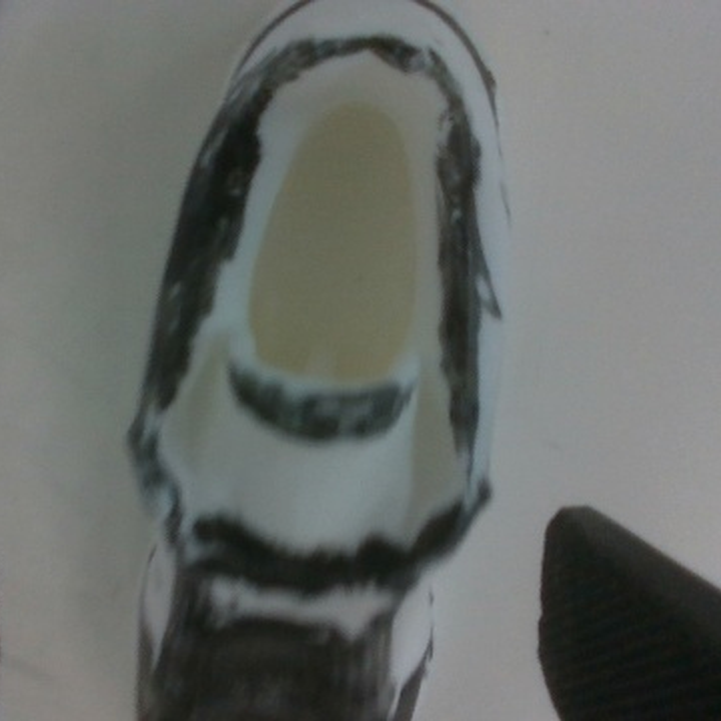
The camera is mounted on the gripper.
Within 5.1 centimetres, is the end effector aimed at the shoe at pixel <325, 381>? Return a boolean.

true

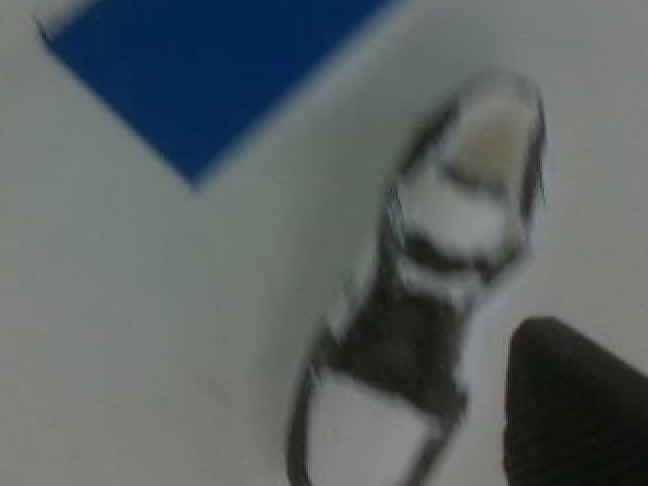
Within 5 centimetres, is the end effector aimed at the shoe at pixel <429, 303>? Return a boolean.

false

